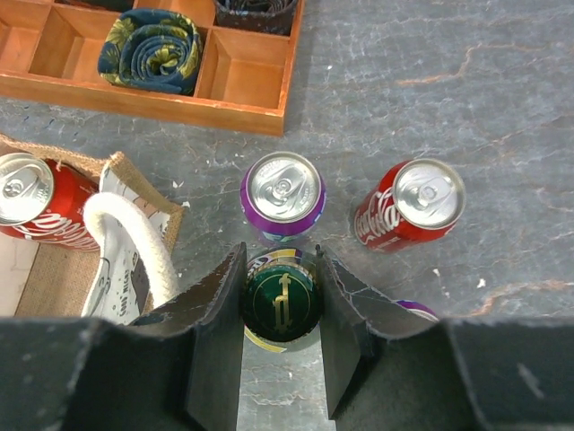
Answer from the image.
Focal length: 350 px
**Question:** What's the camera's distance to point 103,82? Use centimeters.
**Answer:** Approximately 38.4 cm.

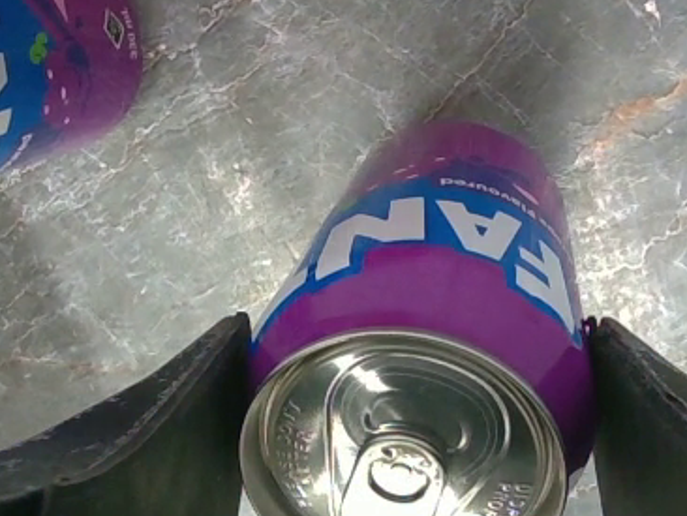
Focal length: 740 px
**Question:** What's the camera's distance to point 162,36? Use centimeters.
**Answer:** Approximately 23.5 cm.

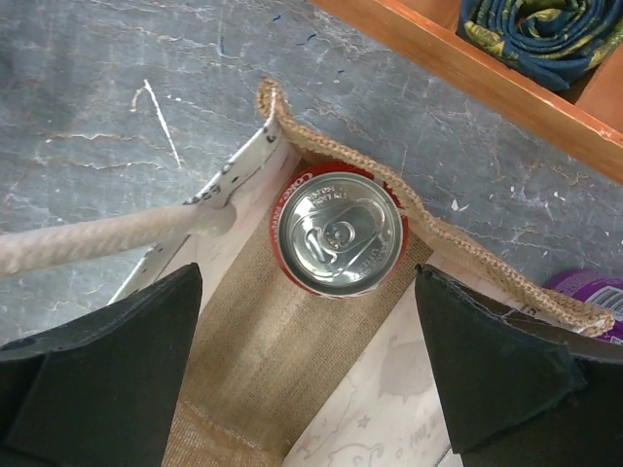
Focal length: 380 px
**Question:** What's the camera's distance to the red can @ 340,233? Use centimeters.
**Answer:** Approximately 16.1 cm.

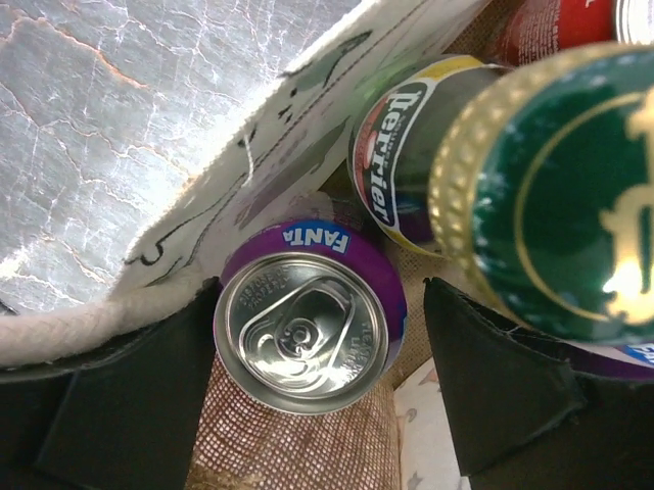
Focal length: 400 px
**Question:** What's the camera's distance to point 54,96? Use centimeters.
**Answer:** Approximately 22.9 cm.

